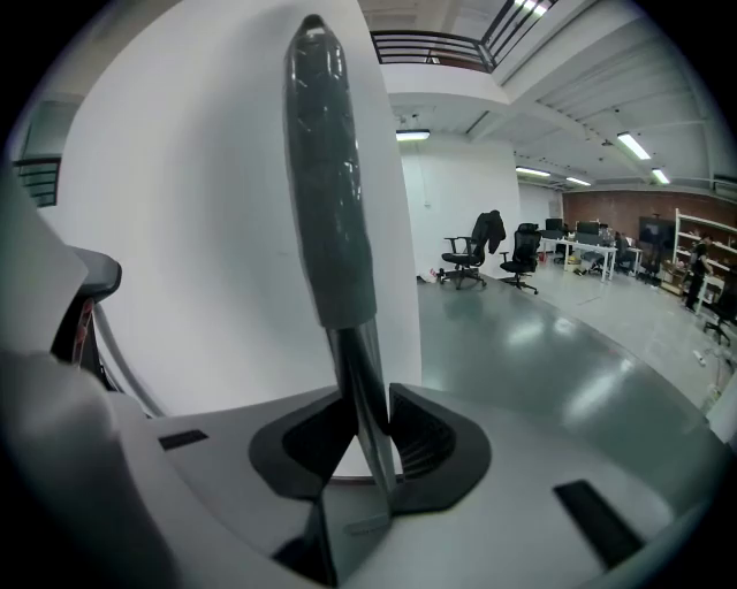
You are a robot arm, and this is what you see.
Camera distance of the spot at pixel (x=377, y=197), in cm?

19.7 centimetres

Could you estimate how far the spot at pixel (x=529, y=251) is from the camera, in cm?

240.4 centimetres

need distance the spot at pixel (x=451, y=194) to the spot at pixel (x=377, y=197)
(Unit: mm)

3225 millimetres

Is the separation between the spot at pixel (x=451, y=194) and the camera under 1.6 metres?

no

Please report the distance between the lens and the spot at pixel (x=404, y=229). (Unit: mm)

212 millimetres

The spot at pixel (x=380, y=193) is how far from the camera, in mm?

195 millimetres

